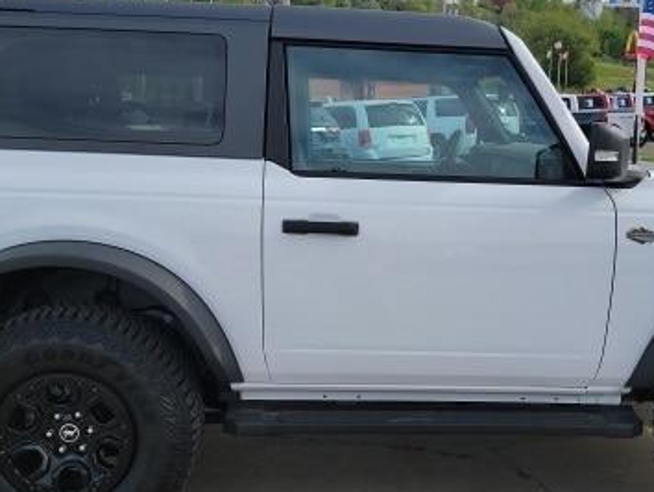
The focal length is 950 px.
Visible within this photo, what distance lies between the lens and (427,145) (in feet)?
11.2

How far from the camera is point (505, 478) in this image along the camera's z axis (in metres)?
4.04

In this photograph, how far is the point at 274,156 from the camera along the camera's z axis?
3.35 meters

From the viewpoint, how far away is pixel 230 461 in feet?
13.9

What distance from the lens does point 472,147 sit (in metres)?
3.44

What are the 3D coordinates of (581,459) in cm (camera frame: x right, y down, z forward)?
(116, 98, 424)

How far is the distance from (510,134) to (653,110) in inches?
1390

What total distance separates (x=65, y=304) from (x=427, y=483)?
1.67 m

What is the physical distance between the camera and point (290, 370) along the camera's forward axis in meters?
3.43

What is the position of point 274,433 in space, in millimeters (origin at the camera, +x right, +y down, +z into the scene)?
(-185, 665, 3363)

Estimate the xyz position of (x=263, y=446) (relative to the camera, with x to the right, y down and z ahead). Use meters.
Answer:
(-0.29, 0.93, 4.42)

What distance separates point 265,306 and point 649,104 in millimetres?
36411

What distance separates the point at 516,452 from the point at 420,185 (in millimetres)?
1627

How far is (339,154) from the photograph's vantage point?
3.39 m

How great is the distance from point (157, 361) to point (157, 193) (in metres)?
0.58

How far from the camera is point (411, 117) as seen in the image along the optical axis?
11.5ft

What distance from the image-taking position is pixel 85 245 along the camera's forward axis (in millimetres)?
3312

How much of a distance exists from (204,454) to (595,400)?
1.82 metres
